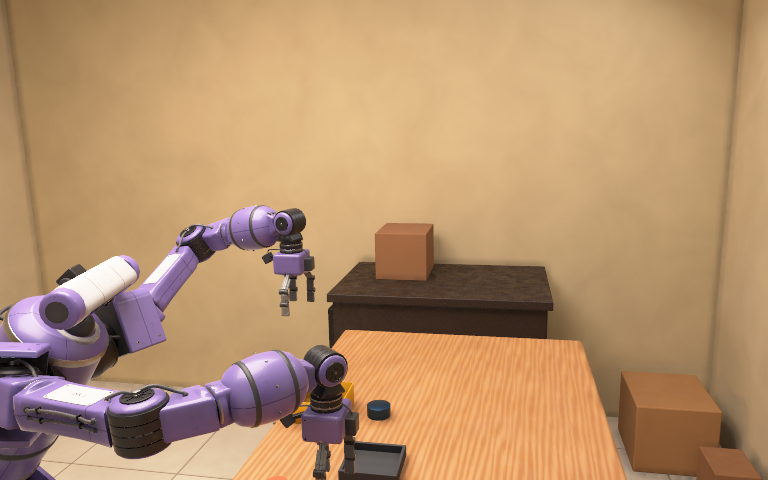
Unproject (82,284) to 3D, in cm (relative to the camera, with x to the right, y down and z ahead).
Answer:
(-61.4, 9.1, 125.8)

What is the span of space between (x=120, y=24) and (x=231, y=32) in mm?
654

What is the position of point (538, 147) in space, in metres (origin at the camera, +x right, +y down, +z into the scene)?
(0.777, -0.465, 3.105)

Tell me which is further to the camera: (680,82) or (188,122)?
(188,122)

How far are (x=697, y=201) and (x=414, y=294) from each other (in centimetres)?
148.2

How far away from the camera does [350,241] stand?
11.132 ft

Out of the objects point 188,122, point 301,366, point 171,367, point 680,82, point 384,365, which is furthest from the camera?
point 171,367

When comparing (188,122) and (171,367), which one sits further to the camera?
(171,367)

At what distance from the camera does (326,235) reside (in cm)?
341.3

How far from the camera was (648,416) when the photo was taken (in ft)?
8.948

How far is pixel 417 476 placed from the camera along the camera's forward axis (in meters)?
1.424

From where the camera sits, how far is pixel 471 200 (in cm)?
322.1

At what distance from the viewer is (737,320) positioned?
110.70 inches

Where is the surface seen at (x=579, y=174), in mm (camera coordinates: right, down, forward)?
(979, -328, 3092)

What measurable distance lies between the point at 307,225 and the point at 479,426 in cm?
198.7

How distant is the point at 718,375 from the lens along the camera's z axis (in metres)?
3.046

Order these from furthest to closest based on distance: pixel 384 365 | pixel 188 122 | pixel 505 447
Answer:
pixel 188 122 → pixel 384 365 → pixel 505 447

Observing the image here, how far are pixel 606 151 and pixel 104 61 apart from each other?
2.757 metres

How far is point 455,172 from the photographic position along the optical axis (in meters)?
3.209

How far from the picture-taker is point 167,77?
3.412 metres

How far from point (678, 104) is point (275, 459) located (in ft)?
8.196

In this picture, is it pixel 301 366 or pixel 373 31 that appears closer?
pixel 301 366

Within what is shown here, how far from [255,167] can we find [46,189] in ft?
4.408
